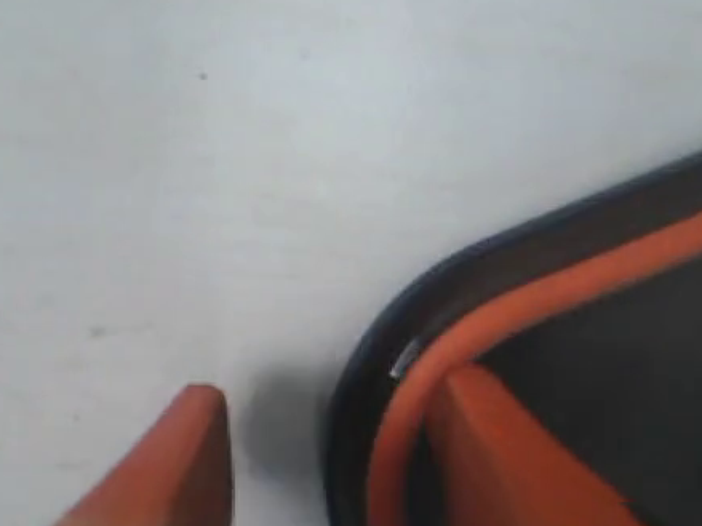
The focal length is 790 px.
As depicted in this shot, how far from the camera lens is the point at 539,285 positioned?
0.113 meters

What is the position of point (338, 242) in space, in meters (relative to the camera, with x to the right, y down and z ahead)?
(-0.002, -0.003, 0.127)

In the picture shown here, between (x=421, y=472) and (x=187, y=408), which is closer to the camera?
(x=187, y=408)

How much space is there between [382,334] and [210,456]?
0.116 feet

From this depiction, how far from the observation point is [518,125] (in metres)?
0.127

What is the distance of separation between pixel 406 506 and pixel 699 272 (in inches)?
2.31

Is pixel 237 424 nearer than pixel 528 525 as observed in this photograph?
No

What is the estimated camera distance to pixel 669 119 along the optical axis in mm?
130

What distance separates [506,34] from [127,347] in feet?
0.256

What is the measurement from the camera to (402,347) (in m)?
0.119

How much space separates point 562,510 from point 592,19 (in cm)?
7.9

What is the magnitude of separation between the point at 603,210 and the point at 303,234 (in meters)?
0.047

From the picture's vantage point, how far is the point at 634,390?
12.8cm

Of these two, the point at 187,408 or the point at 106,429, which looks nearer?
the point at 187,408

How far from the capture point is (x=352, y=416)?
4.97 inches

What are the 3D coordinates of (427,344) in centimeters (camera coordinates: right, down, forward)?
(1.1, 1.2, 11.6)

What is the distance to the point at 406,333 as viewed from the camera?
119 mm

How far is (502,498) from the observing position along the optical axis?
8.8cm

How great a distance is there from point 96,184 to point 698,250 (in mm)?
89

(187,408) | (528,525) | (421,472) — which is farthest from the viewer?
(421,472)

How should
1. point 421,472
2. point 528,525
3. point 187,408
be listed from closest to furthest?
point 528,525 < point 187,408 < point 421,472

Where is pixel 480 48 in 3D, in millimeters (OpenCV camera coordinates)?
(20, -34, 123)

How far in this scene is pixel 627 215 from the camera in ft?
0.389
